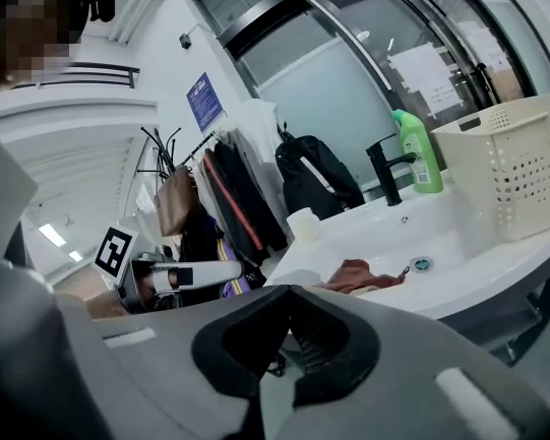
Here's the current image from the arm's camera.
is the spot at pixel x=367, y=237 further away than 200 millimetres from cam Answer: yes
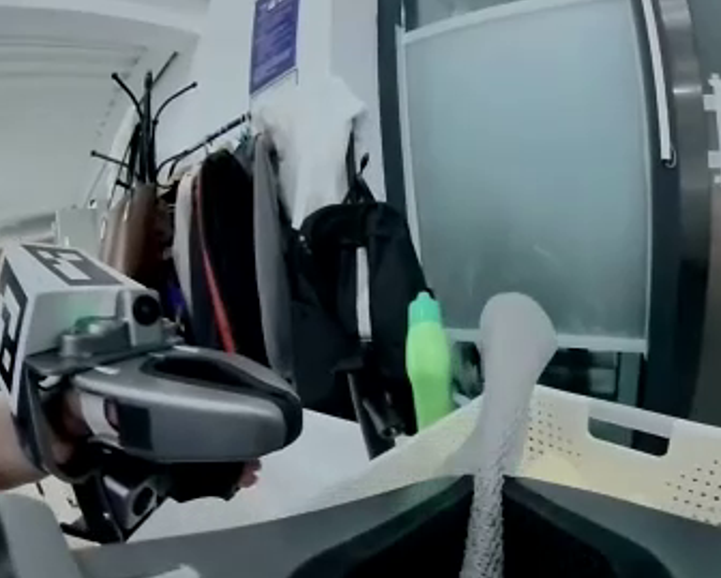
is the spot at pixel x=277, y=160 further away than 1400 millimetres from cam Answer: no
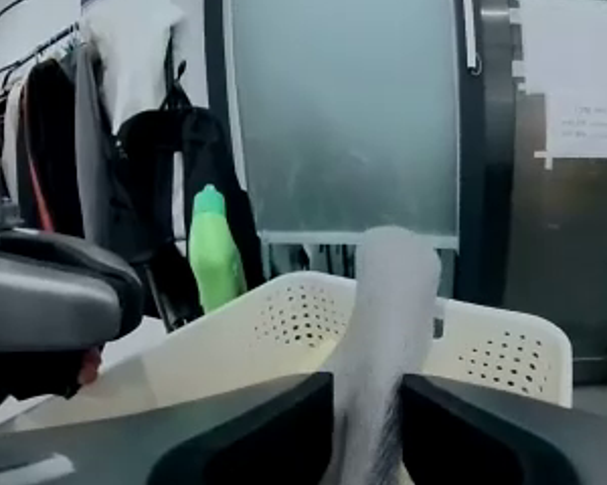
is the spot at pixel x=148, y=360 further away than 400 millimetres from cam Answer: no
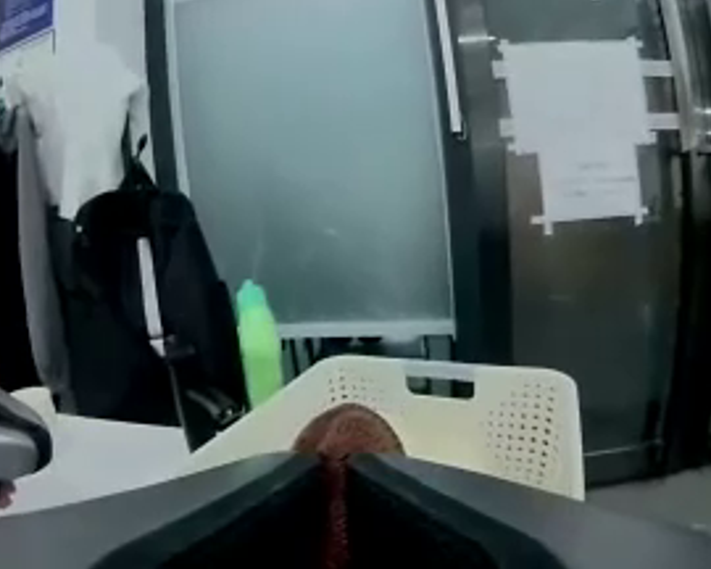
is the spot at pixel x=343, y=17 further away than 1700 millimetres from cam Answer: no
